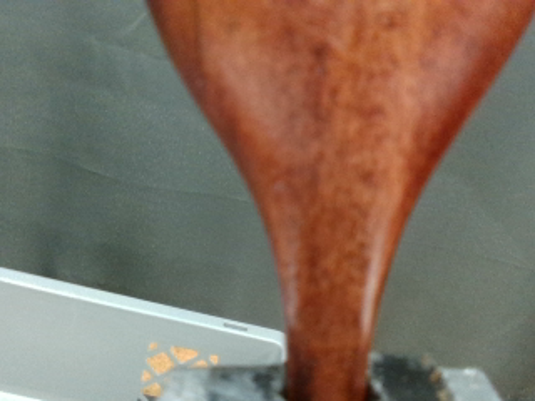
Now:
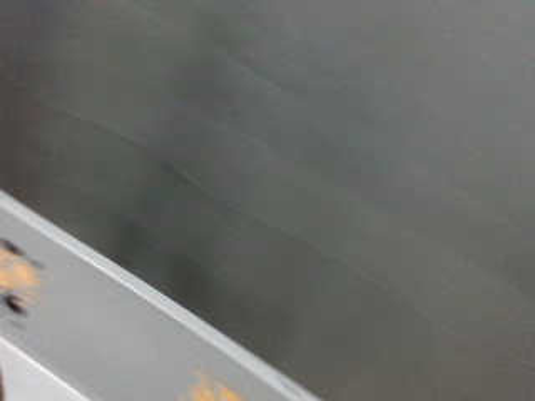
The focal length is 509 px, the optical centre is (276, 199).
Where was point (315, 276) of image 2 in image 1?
[239, 224]
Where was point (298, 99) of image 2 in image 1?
[169, 63]
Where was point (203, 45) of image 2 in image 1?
[55, 35]
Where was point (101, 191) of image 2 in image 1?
[3, 208]
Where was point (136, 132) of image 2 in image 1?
[17, 140]
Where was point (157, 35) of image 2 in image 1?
[5, 37]
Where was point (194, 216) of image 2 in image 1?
[107, 204]
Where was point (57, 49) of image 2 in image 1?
out of view
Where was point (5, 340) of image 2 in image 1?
out of view
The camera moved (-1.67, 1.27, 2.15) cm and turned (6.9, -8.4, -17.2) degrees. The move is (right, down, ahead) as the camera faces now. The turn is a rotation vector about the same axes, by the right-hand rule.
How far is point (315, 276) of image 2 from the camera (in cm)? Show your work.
In image 1: (239, 224)
Lens distortion: small
Corrected for the turn = (239, 224) rotated by (-6.9, 8.4, 17.2) degrees = (298, 284)
Shift in x = 298 - 315 = -17 px
Pixels from centre = 298 - 276 = 22 px
Depth = (focal length * move right - pixels from centre * move ahead) / shift = (509 * (-1.67) - 22 * 2.15) / (-17) = (-850.03 - 47.3) / (-17) = -897.33 / (-17) = 52.8 cm
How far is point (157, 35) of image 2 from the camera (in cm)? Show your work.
In image 1: (5, 37)
Lens distortion: small
Corrected for the turn = (5, 37) rotated by (-6.9, 8.4, 17.2) degrees = (146, 54)
Shift in y = 54 - 35 = 19 px
Pixels from centre = 54 - 199 = -145 px
Depth = (focal length * move down - pixels from centre * move ahead) / shift = (509 * 1.27 - (-145) * 2.15) / 19 = (646.43 - (-311.75)) / 19 = 958.18 / 19 = 50.4 cm
